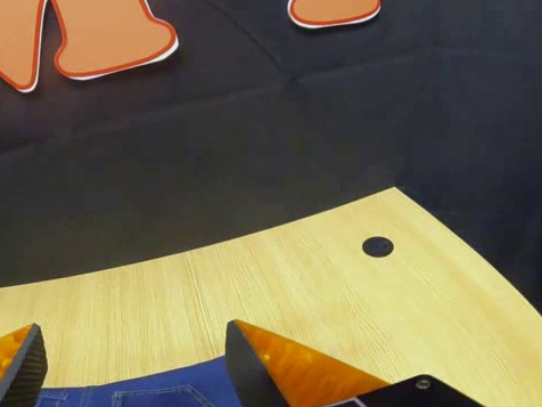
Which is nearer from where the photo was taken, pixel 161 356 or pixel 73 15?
pixel 73 15

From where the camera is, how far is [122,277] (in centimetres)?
61.0

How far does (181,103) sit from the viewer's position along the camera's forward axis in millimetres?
447

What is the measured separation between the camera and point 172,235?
61.1 cm

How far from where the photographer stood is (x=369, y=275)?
0.577 meters

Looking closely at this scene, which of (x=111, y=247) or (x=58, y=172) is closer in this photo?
(x=58, y=172)

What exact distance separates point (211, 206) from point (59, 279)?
13.35 inches

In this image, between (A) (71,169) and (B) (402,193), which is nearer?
(A) (71,169)

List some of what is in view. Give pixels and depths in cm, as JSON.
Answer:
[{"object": "tabletop", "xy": [304, 291], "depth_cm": 55.9}]

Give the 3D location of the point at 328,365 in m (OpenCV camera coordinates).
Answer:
(0.026, 0.064, 0.120)

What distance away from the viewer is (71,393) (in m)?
0.360

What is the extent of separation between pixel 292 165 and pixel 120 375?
17.44 inches

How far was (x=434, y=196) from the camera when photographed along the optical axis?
82.5 centimetres

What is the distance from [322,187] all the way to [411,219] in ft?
0.668

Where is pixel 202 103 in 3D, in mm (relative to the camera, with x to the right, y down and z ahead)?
(-86, -149, 459)

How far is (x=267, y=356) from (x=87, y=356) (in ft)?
1.472

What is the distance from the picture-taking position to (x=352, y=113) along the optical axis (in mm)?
581

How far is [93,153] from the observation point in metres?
0.443
